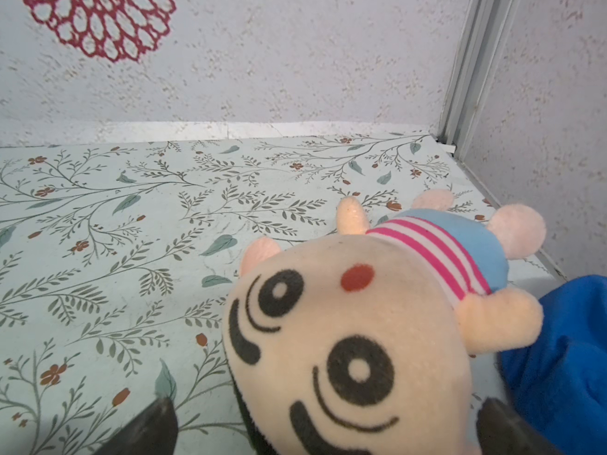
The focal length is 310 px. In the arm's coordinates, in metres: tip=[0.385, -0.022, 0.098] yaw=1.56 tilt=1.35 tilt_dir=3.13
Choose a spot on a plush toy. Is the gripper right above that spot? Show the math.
Plush toy: at (320, 344)
Spot straight below the gripper: (329, 432)
Gap right in the image: about -0.004 m
Gap up in the image: about 0.023 m
Image right, in the arm's axes = (cos(yaw), sin(yaw)) = (cos(1.56), sin(1.56)) = (0.011, 1.000)
Image up, in the arm's axes = (-sin(yaw), cos(yaw)) = (-1.000, 0.011)
Move = gap right * image right + gap up * image up = -0.004 * (0.011, 1.000) + 0.023 * (-1.000, 0.011) = (-0.023, -0.004) m
Target = tip + move = (0.385, -0.022) + (-0.023, -0.004) = (0.362, -0.026) m
Distance to move = sqrt((-0.023)^2 + (-0.004)^2) = 0.023 m
Lined up (within 0.02 m)? 0.023 >= 0.02, so no
